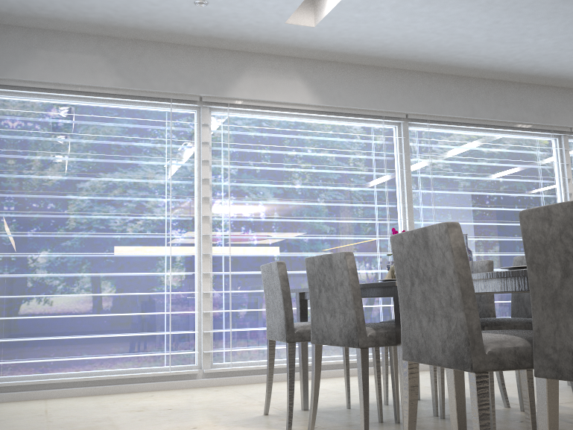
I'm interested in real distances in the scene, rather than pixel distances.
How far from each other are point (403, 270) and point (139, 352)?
3.16 meters

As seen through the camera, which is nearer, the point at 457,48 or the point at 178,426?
the point at 178,426

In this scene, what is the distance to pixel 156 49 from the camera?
4854 mm

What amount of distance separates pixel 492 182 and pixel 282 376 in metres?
2.63

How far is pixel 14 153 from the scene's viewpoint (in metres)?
4.58

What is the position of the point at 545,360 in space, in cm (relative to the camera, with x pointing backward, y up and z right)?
(-147, -32, 58)

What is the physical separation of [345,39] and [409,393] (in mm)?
3449

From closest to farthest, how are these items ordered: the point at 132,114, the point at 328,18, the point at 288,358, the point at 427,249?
the point at 427,249 < the point at 288,358 < the point at 328,18 < the point at 132,114

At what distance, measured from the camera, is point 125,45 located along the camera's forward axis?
188 inches

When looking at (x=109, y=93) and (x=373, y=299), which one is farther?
(x=373, y=299)

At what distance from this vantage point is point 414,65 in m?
5.50

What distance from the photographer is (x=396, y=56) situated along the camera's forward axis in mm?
5266

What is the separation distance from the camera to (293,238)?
520 cm

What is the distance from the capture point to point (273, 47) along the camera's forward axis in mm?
5024

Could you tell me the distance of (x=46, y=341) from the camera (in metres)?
4.50

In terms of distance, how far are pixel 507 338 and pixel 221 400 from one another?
259 cm

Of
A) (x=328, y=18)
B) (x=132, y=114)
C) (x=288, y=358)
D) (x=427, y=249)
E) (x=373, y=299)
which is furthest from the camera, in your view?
(x=373, y=299)

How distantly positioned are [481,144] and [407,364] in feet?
14.2

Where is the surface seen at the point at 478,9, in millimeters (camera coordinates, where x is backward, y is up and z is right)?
(-4424, 1405, 1313)

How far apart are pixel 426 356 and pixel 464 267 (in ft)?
1.07

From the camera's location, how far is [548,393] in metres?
1.48

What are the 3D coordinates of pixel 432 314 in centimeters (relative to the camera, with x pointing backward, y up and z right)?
(-182, -27, 40)

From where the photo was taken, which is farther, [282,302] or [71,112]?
[71,112]
